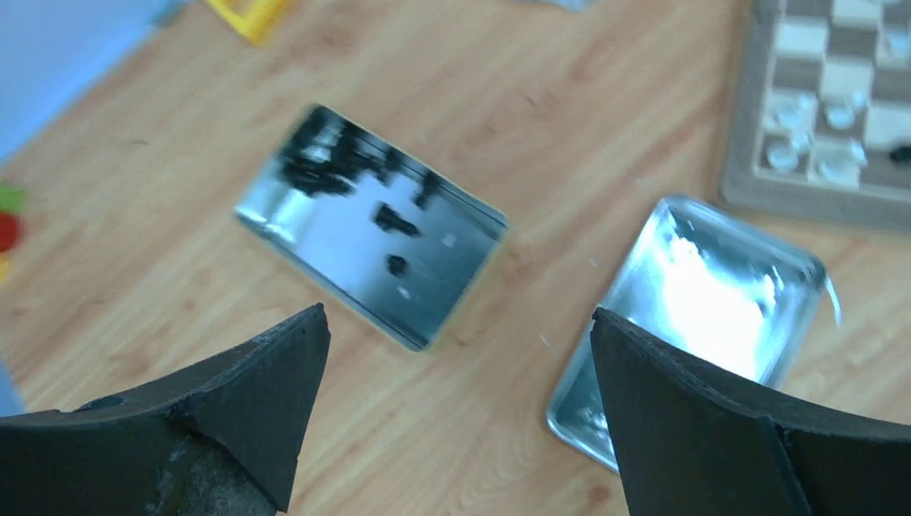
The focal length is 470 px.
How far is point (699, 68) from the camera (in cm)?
36.4
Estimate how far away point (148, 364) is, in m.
0.397
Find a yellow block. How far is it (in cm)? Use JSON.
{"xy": [255, 22], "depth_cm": 43.0}
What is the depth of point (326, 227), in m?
0.392
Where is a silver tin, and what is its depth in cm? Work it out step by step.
Location: (387, 233)
Opposite edges: (274, 155), (467, 290)
Size in the image = sqrt((467 - 274)**2 + (290 - 155)**2) = 236 px
Actual size ~ 18.7 cm
Distance = focal length * actual size / size in the image = 470 * 18.7 / 236 = 37.2 cm
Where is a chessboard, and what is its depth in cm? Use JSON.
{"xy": [818, 166], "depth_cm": 31.0}
